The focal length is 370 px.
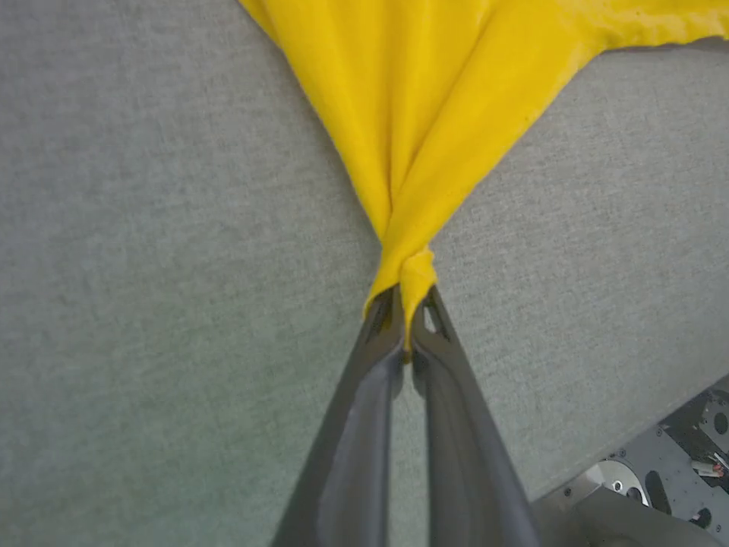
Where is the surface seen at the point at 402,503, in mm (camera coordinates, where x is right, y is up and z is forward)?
(12, -74, 120)

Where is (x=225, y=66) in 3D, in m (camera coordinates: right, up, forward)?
(-0.041, 0.062, 0.110)

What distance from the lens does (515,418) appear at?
0.132m

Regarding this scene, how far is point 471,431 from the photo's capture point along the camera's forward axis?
0.199 ft

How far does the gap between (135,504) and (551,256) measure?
0.500 ft

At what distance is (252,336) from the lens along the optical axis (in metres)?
0.110

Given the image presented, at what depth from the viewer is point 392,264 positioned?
0.104 metres

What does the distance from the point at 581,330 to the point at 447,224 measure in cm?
7.0

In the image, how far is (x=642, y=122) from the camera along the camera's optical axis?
14.6cm

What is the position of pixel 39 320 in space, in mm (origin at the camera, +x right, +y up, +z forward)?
(-84, -12, 99)

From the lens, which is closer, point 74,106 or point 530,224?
point 74,106

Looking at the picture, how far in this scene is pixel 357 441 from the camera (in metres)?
0.062

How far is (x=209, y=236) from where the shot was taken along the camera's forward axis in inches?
4.25

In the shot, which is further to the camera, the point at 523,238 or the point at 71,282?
the point at 523,238

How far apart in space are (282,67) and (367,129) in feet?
0.108

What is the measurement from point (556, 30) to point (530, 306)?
103 millimetres

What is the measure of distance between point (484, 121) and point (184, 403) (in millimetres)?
125

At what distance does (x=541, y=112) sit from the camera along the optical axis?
133mm

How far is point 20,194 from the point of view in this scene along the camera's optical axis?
0.325 feet

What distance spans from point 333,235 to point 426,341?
5.0cm

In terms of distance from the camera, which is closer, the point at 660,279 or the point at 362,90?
the point at 362,90
